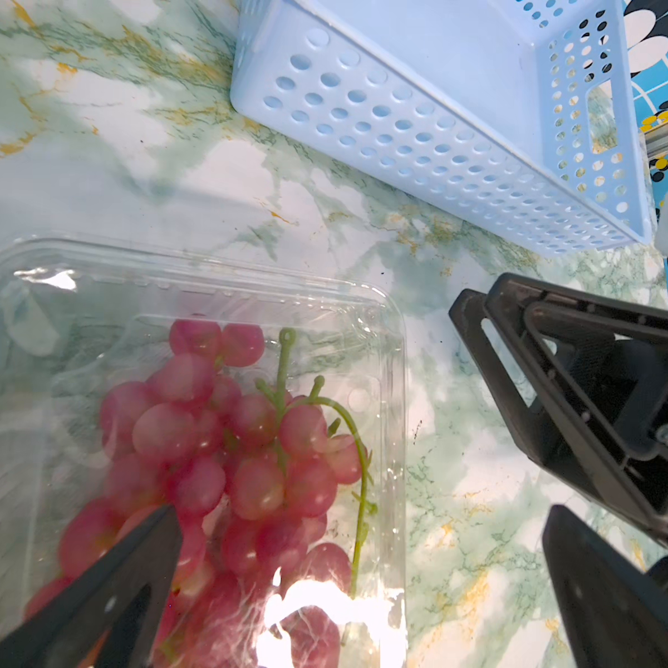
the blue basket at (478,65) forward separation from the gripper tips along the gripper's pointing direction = 341 mm
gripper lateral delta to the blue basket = 115 mm right
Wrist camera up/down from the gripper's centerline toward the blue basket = up
